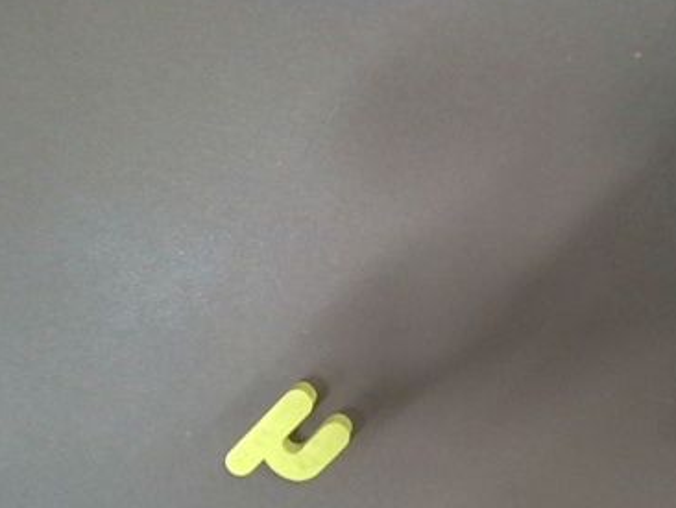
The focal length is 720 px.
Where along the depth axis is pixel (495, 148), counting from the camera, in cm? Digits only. 19.5
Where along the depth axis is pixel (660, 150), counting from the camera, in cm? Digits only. 18.8
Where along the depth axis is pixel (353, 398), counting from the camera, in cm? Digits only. 21.2
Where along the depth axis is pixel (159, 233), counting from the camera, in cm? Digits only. 21.3
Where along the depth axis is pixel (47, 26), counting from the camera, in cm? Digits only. 20.9
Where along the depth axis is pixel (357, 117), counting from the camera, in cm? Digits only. 19.9
